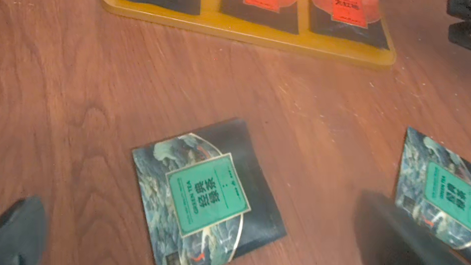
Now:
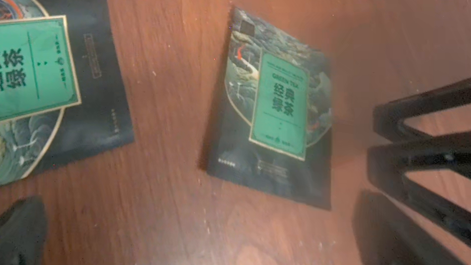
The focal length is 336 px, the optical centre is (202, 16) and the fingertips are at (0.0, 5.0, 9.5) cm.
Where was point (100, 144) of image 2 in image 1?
[267, 238]
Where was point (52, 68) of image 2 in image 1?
[230, 188]
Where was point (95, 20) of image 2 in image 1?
[246, 153]
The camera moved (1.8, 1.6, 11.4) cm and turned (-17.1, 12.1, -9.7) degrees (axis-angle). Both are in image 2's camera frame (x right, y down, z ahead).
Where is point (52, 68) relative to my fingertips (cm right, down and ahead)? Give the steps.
In image 1: (230, 188)
Lens distortion: small
With the camera's turn undone = (230, 188) rotated by (17.1, -12.1, 9.7) degrees = (140, 73)
Disparity in x = 140 - 52 = 88 px
Pixels from centre = 140 - 202 = -62 px
Depth = (focal length * move right - pixels from centre * move ahead) / disparity = (336 * 1.8 - (-62) * 11.4) / 88 = (604.8 - (-706.8)) / 88 = 1311.6 / 88 = 14.9 cm
Right of the camera: about -6.7 cm
Down from the camera: about 2.1 cm
Offset = (right, down, depth) - fingertips = (-6.7, 2.1, 14.9) - (0.0, 5.0, 9.5) = (-6.7, -2.9, 5.4) cm
Is that point where the fingertips would close? no
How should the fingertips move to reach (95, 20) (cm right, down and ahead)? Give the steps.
In image 1: (246, 153)
Lens distortion: small
With the camera's turn undone = (246, 153) rotated by (17.1, -12.1, 9.7) degrees = (160, 45)
Disparity in x = 160 - 95 = 65 px
Pixels from centre = 160 - 202 = -42 px
Depth = (focal length * move right - pixels from centre * move ahead) / disparity = (336 * 1.8 - (-42) * 11.4) / 65 = (604.8 - (-478.8)) / 65 = 1083.6 / 65 = 16.7 cm
Right of the camera = (x - centre x) * depth / focal length = (95 - 202) * 16.7 / 336 = -5.3 cm
Down from the camera = (y - centre y) * depth / focal length = (20 - 16) * 16.7 / 336 = 0.2 cm
Offset = (right, down, depth) - fingertips = (-5.3, 0.2, 16.7) - (0.0, 5.0, 9.5) = (-5.3, -4.8, 7.2) cm
Is that point where the fingertips would close? no
